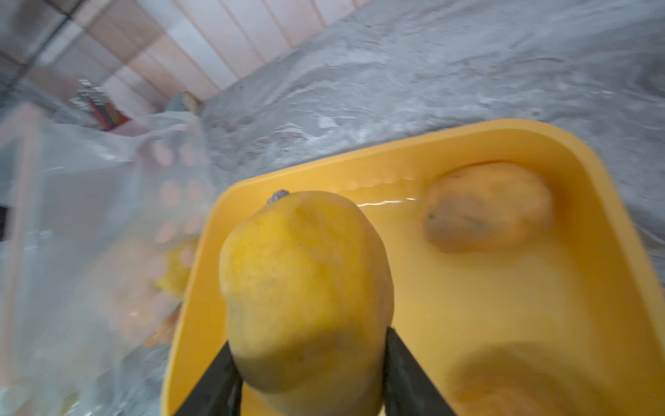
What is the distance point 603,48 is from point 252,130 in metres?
0.46

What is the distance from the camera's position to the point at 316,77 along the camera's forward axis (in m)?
0.43

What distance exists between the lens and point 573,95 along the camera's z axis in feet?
0.82

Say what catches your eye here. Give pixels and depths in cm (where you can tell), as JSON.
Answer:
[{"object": "yellow potato", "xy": [304, 288], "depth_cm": 7.4}, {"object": "yellow tray", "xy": [400, 149]}]

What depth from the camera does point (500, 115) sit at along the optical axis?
0.27 meters

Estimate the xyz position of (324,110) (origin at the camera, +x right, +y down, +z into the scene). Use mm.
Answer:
(-15, -142, 395)

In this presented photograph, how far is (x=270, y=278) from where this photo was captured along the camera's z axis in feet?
0.25

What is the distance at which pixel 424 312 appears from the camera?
0.777 feet

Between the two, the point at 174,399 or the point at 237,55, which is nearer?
the point at 174,399

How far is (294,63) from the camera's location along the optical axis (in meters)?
0.48

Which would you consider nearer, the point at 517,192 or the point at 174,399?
the point at 517,192

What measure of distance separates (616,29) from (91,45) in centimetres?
81.7

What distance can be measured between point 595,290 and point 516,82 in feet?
0.64

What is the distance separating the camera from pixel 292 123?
419 mm

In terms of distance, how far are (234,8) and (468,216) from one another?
1.684 ft

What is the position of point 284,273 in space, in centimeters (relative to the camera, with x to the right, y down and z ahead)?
(-1.4, 1.8, 7.5)

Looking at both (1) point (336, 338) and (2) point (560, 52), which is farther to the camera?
(2) point (560, 52)

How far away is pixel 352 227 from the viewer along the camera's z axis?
0.291 ft
